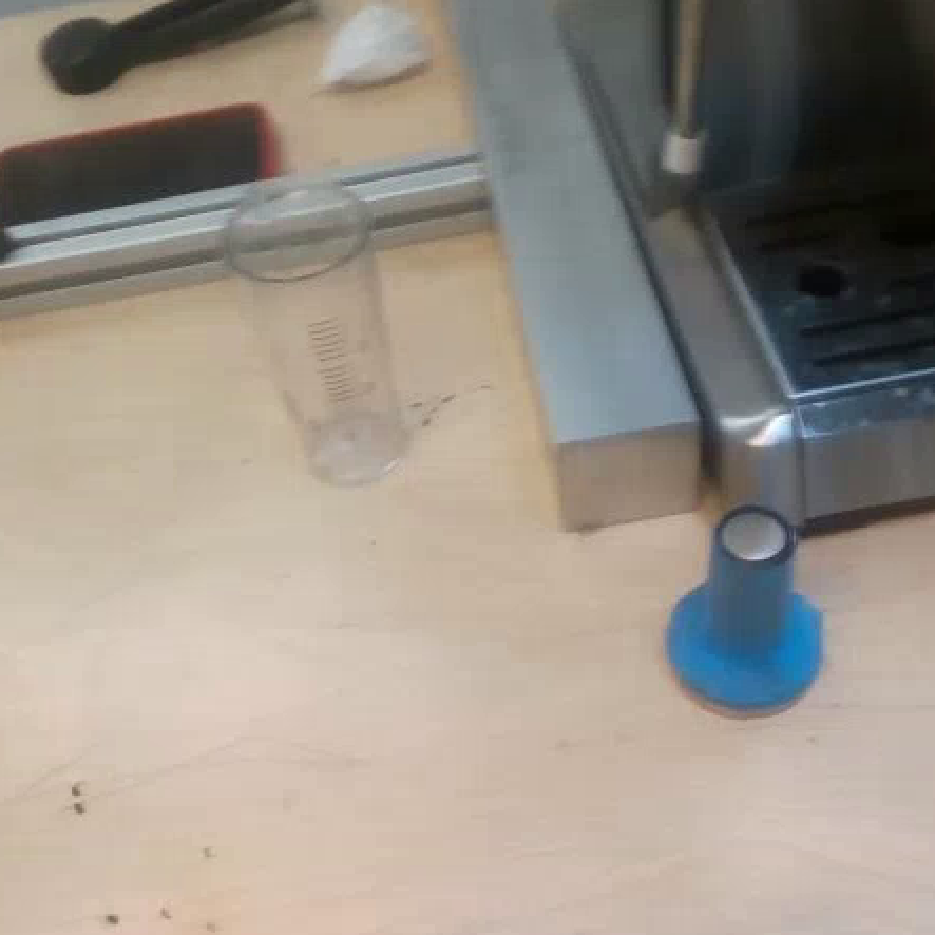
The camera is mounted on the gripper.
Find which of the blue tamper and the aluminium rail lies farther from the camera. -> the aluminium rail
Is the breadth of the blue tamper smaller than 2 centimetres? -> no
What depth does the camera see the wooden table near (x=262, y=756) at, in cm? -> about 43.6 centimetres
